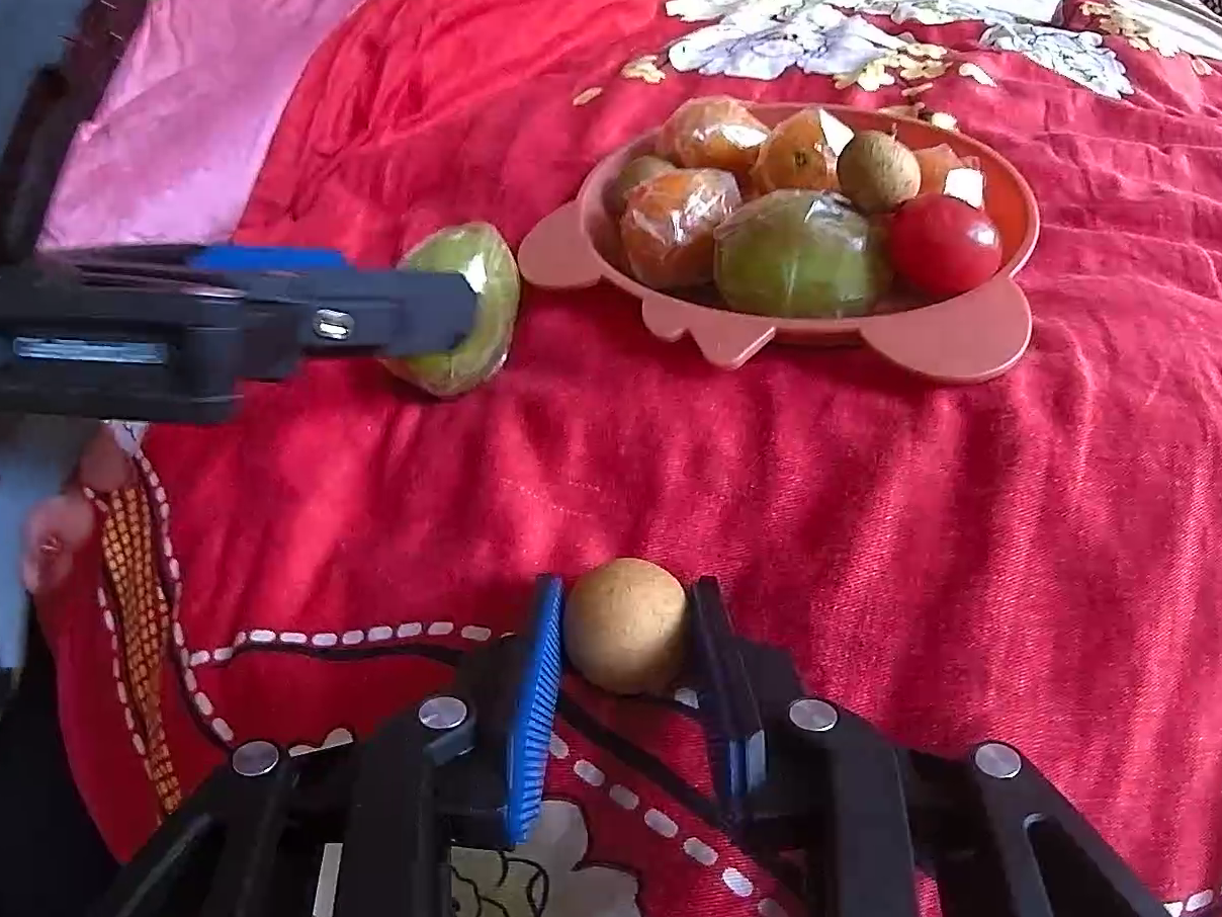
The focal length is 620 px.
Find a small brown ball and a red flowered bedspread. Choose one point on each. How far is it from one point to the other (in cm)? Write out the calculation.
Small brown ball: pixel (623, 609), depth ≈ 11.0 cm
Red flowered bedspread: pixel (1151, 560), depth ≈ 9.1 cm
Offset in the image plane ≈ 10.7 cm
Depth offset = 11.0 − 9.1 = 1.9 cm
Straight-line distance = √(offset in the image plane² + depth offset²) = √(10.7² + 1.9²) = 10.9 cm
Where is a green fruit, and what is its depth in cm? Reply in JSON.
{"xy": [797, 253], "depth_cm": 14.7}
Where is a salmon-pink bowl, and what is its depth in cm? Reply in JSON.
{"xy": [972, 335], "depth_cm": 13.0}
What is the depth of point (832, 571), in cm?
11.8
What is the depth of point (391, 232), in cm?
26.1
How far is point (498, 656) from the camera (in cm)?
9.4
